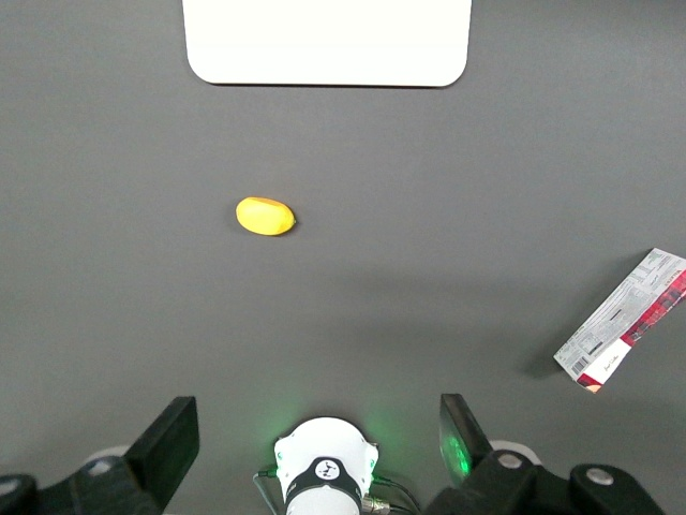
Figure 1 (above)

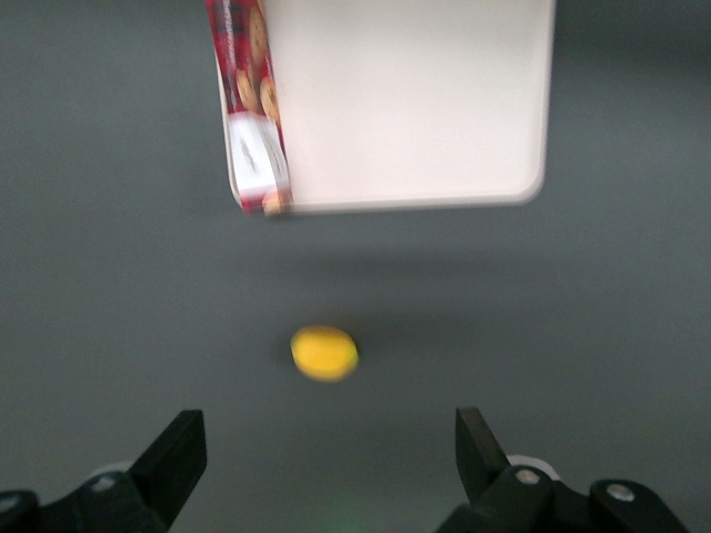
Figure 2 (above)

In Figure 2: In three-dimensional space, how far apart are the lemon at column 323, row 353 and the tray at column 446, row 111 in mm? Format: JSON {"result_mm": 324}
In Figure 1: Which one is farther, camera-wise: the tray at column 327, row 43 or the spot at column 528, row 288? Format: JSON {"result": "spot at column 528, row 288"}
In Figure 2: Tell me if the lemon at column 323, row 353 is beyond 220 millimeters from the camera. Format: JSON {"result": true}
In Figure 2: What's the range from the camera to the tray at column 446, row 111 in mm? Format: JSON {"result_mm": 499}
